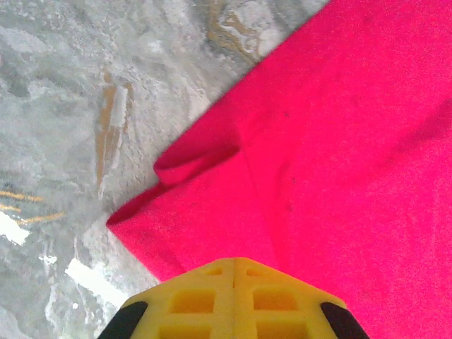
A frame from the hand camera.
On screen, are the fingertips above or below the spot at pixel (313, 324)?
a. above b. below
a

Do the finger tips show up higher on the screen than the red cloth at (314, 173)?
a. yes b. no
b

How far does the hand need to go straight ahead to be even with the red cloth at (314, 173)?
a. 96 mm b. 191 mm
a

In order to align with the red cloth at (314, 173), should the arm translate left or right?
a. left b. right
b

